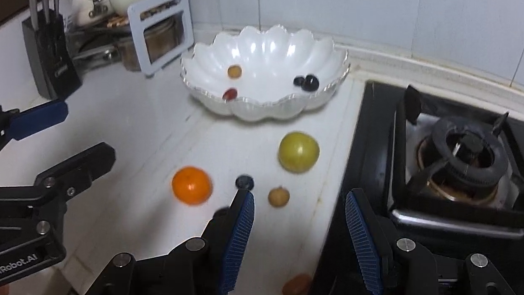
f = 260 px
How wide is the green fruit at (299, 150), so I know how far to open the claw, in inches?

1.8

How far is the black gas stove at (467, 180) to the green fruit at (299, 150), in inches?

7.9

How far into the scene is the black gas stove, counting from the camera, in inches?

9.8

